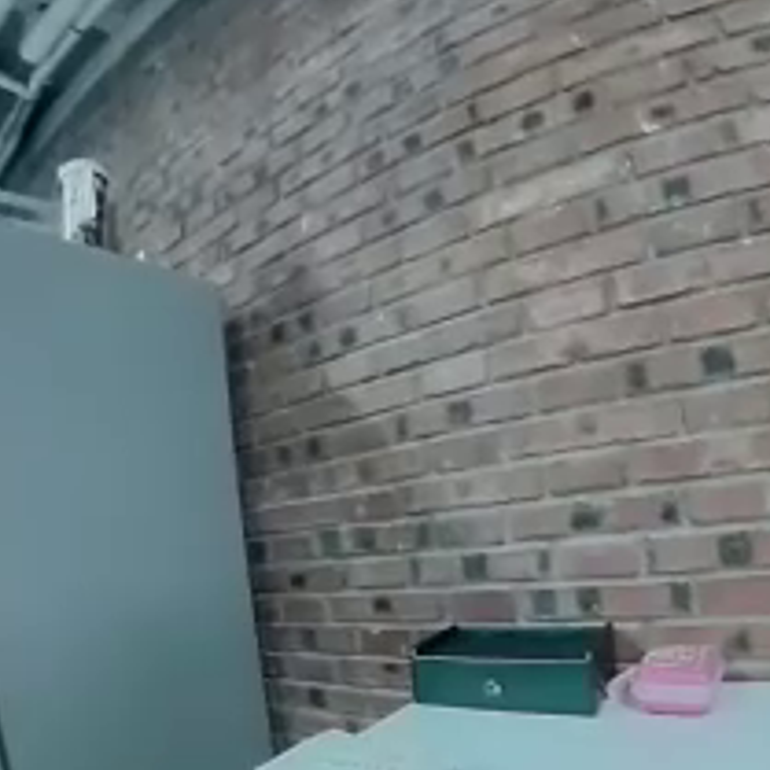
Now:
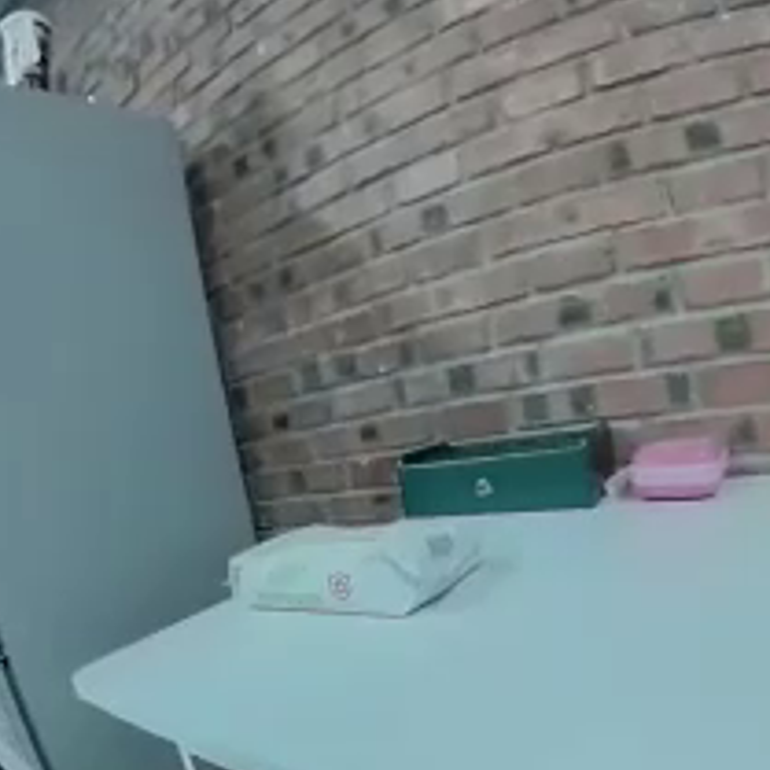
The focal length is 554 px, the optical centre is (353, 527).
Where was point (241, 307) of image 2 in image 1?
[267, 467]
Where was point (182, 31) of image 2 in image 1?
[231, 189]
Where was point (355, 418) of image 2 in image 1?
[370, 589]
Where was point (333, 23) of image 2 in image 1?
[375, 209]
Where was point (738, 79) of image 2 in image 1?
[756, 304]
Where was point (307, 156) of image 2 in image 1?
[341, 335]
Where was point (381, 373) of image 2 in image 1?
[398, 551]
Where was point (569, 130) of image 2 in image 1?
[591, 345]
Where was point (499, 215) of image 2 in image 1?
[520, 419]
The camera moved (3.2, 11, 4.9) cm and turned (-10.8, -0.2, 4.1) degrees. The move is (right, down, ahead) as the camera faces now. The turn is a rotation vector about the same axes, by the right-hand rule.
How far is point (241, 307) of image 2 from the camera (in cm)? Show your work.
Same point in image 1: (267, 467)
Lens distortion: too large to triangulate
Depth ≈ 102.6 cm
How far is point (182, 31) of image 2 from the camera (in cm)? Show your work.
Same point in image 1: (231, 189)
Lens distortion: too large to triangulate
Depth ≈ 92.5 cm
